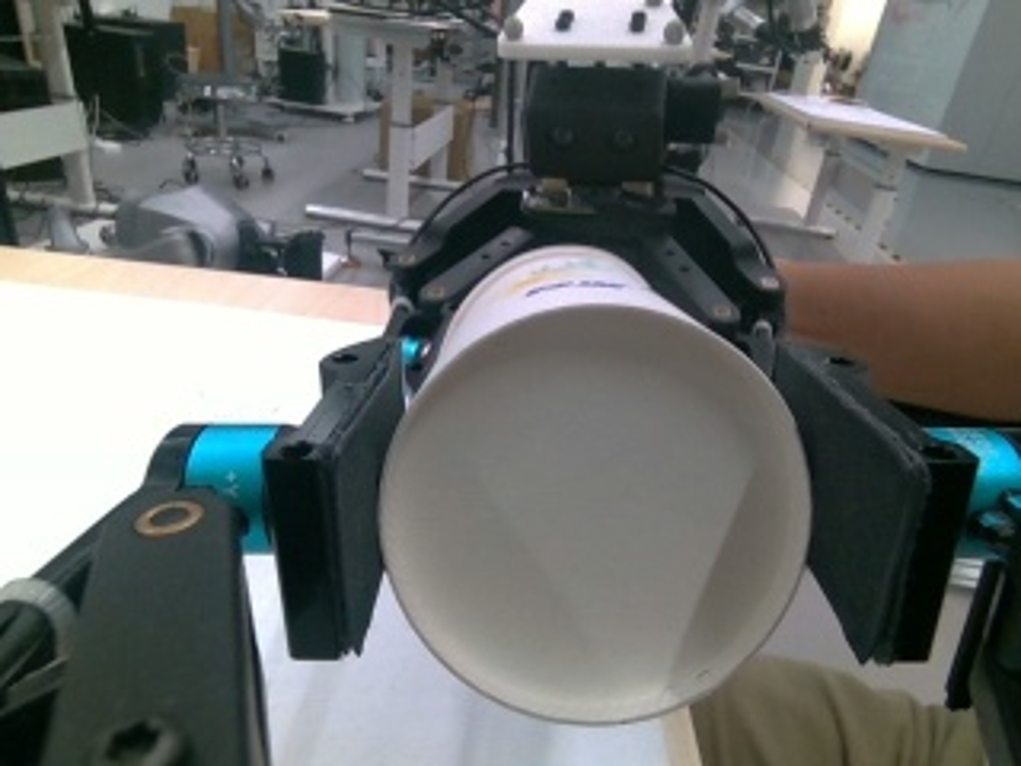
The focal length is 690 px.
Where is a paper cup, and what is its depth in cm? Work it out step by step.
Position in the image: (595, 486)
Opposite edges: (457, 671), (717, 339)
Size in pixels = sqrt((717 - 457)**2 + (671 - 339)**2) = 422 px
Actual size ~ 5.2 cm
Depth = focal length * actual size / size in pixels = 690 * 5.2 / 422 = 8.5 cm
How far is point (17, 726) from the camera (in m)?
0.06
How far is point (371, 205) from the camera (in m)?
2.93
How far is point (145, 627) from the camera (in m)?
0.06
